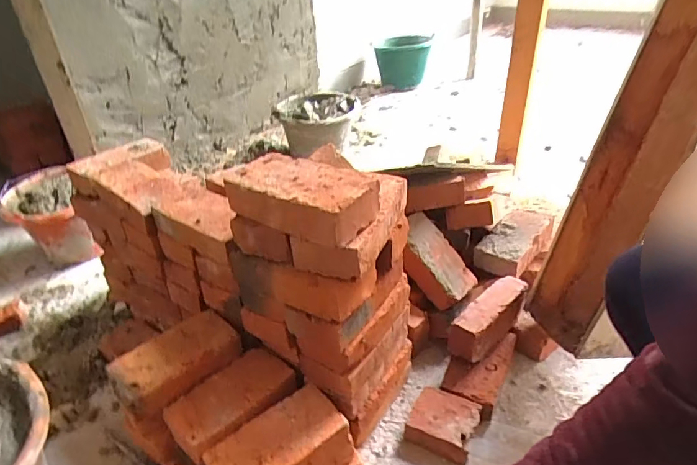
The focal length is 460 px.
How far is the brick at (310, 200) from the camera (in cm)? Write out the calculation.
Edge pixels: (223, 178), (376, 216)
Real size ≈ 16.8 cm
Size in the image = √((376 − 223)² + (216 − 178)²) = 158 px
Depth = focal length × real size ÷ size in the image = 460 × 16.8 ÷ 158 = 48.9 cm
